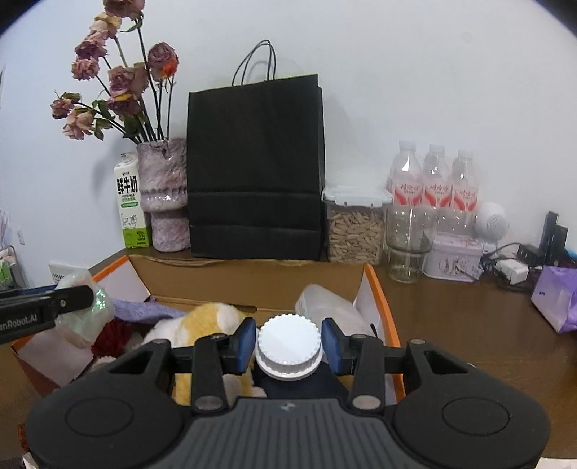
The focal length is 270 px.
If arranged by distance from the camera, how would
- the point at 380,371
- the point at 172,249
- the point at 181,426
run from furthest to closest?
the point at 172,249 > the point at 380,371 > the point at 181,426

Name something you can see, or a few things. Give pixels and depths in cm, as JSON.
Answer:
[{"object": "white ribbed cap", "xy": [289, 346], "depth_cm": 12.8}, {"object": "cardboard box", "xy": [252, 285], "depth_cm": 32.5}]

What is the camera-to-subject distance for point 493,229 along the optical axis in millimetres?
410

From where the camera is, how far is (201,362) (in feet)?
0.249

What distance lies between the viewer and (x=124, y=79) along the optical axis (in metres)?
0.311

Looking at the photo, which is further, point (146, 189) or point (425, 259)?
point (146, 189)

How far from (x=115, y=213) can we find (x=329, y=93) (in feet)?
2.198

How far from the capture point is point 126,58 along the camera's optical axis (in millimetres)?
480

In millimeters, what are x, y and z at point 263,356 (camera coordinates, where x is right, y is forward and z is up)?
(-13, 125, -47)

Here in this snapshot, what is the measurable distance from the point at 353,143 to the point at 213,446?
0.533m

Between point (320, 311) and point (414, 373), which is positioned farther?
point (320, 311)

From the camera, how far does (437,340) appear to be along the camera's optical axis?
0.882ft

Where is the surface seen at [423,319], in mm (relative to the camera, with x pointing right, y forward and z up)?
(173, 310, -75)

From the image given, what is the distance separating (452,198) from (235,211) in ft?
1.333

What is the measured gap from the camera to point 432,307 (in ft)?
1.089

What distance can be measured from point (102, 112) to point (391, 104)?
61.4cm

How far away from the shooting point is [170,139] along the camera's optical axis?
44.6 cm

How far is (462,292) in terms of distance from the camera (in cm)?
36.1
